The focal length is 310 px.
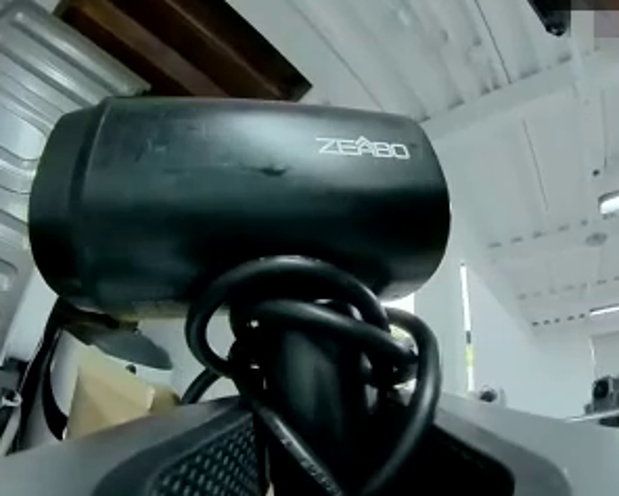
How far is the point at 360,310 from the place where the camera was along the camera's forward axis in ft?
0.330

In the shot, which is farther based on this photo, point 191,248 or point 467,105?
point 467,105

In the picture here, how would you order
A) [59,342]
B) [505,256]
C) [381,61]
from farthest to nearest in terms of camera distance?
[505,256]
[381,61]
[59,342]

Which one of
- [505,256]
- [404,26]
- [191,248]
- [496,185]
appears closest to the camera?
[191,248]

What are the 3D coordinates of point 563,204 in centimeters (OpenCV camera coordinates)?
(229.8, -39.2, 237.8)

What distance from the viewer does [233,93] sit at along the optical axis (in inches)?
65.52

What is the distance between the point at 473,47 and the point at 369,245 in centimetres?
192.8

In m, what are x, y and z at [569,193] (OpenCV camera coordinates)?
(2.249, -0.465, 2.240)

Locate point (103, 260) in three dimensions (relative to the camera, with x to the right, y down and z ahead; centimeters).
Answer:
(-6.9, 0.4, 9.6)

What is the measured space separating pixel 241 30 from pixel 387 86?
2.921ft

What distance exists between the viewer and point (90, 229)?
93 millimetres

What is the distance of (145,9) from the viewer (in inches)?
48.01

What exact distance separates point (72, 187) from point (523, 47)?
2070 mm

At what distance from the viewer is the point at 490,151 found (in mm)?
2071

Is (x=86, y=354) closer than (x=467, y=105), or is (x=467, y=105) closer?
(x=86, y=354)

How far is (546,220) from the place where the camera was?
2.639 meters

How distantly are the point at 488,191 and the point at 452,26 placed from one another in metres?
1.522

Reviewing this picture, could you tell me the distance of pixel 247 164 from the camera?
0.327 feet

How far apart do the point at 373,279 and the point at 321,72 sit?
5.347 feet

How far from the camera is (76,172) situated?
0.307 ft

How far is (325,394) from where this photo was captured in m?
0.094

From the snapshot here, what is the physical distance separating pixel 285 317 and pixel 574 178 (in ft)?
9.848

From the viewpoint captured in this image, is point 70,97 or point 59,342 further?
point 59,342
